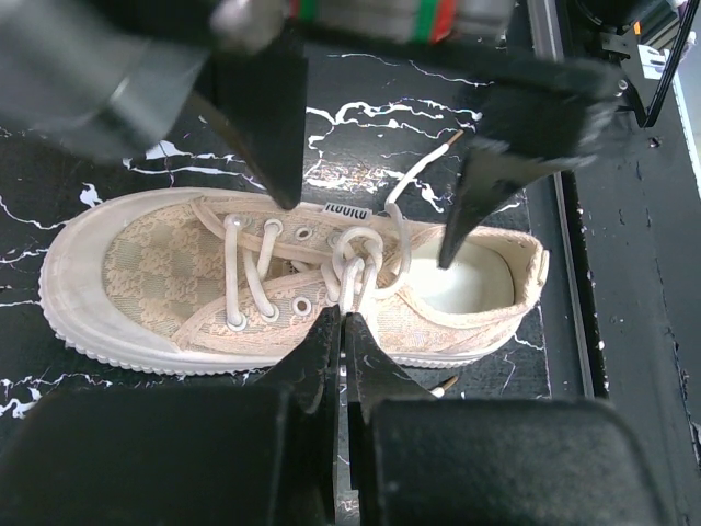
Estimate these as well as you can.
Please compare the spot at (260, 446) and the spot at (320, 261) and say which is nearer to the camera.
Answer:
The spot at (260, 446)
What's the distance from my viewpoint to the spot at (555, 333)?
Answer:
Roughly 29.6 cm
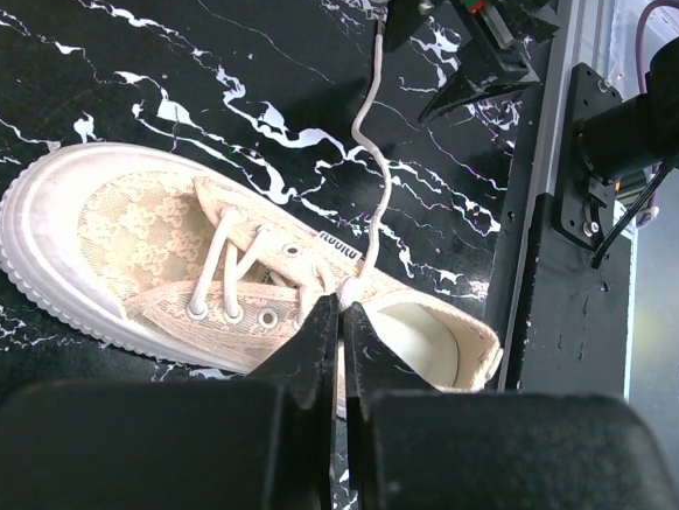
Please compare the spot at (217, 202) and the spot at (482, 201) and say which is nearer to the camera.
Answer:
The spot at (217, 202)
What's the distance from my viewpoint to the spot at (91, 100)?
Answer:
Roughly 25.0 cm
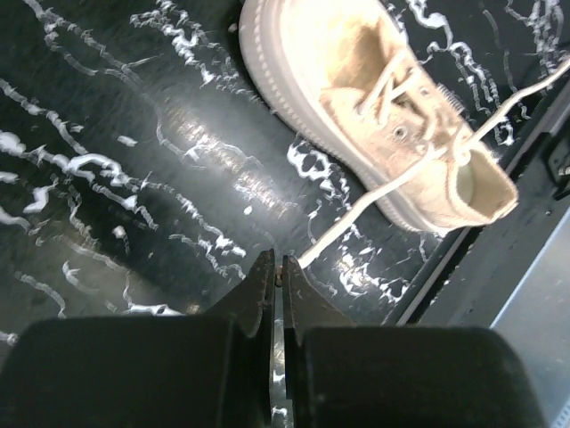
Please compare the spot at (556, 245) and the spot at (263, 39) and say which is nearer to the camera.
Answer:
The spot at (263, 39)
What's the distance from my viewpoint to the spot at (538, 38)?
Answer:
Roughly 36.8 cm
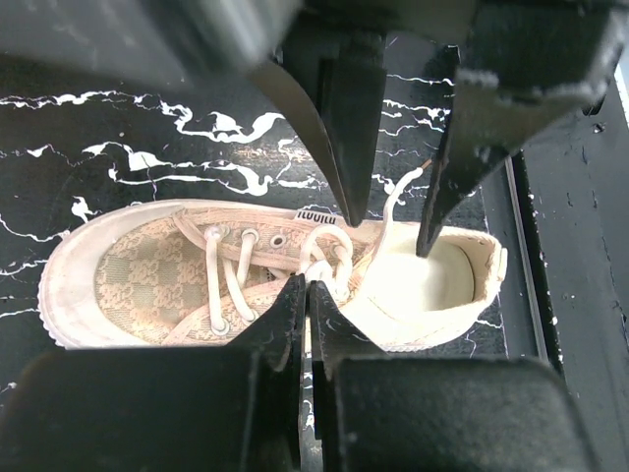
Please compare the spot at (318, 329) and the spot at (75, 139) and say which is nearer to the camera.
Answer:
The spot at (318, 329)
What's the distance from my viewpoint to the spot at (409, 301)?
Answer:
Roughly 22.6 cm
